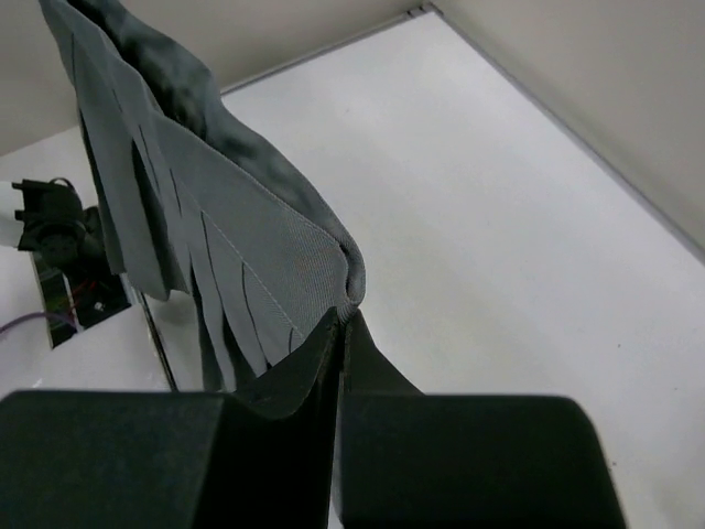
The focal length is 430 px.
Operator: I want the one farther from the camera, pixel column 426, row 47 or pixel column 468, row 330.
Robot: Pixel column 426, row 47, by depth.
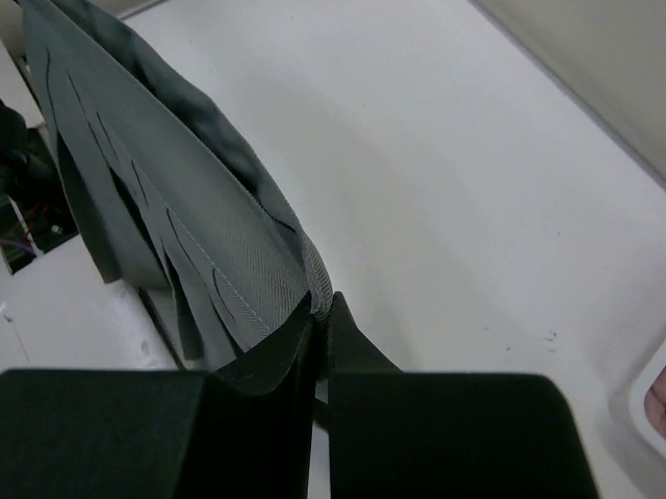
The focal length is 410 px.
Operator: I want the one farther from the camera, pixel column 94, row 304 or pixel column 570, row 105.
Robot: Pixel column 570, row 105, by depth.
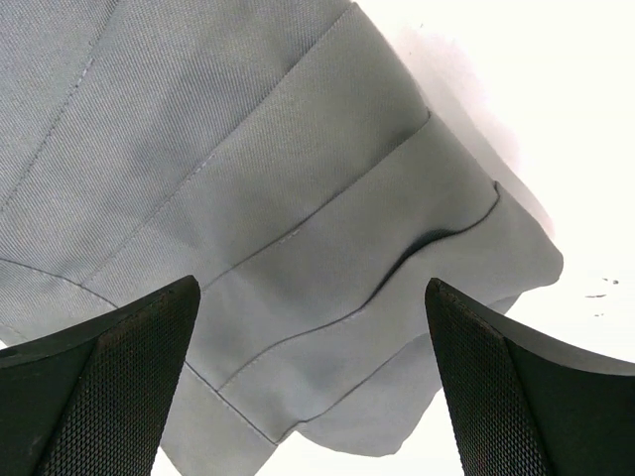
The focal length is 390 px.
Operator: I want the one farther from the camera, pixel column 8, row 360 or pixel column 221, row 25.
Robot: Pixel column 221, row 25, by depth.
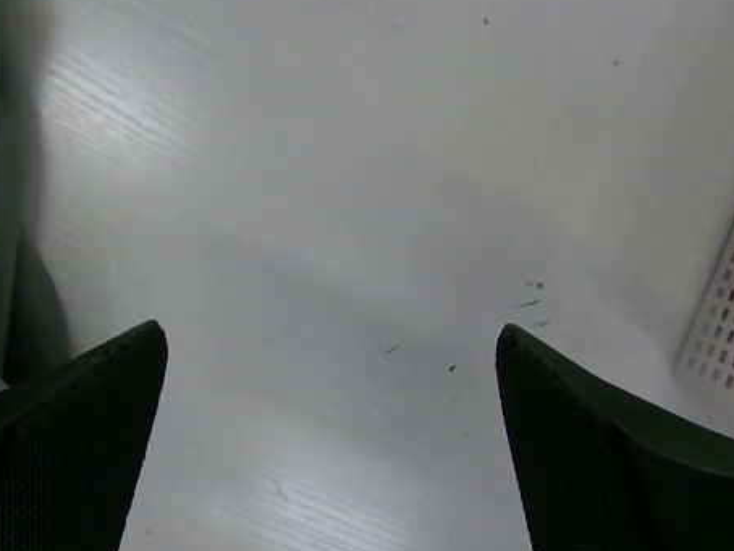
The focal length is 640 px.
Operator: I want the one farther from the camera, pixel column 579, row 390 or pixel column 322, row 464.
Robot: Pixel column 322, row 464, by depth.
